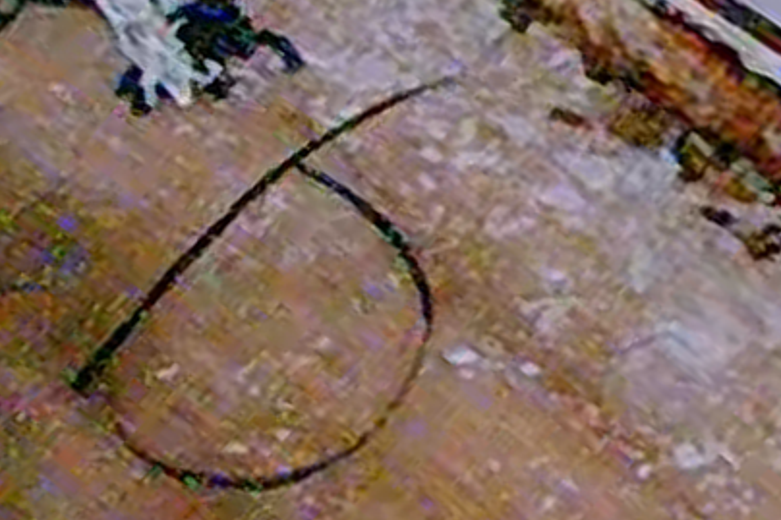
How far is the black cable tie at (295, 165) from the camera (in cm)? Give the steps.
Edges: (458, 77), (110, 428)
Physical size ≈ 18.5 cm
Apparent size = √((458 - 110)² + (428 - 77)²) = 494 px
Focal length ≈ 1480 px
Distance from the camera = focal length × physical size / apparent size = 1480 × 18.5 / 494 = 55.4 cm
